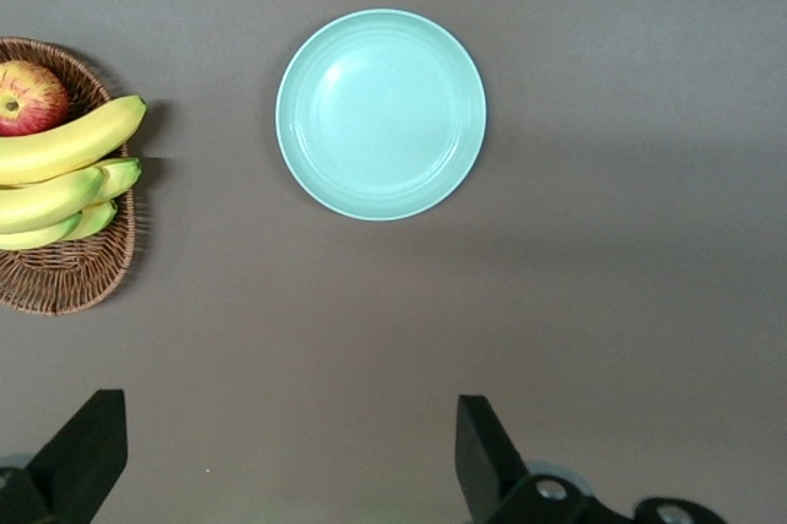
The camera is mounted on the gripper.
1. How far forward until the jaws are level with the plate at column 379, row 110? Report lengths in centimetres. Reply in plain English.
40 centimetres ahead.
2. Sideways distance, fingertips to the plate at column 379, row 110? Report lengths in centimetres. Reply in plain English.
Estimate: 6 centimetres right.
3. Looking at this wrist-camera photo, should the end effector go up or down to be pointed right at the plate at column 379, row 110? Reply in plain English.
Up from the camera's view.
